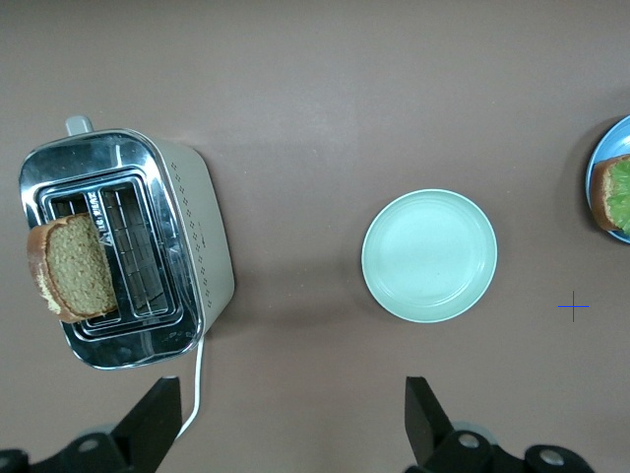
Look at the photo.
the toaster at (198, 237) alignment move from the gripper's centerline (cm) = left: 12.7 / up: 4.2
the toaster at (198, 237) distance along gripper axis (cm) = 27.7
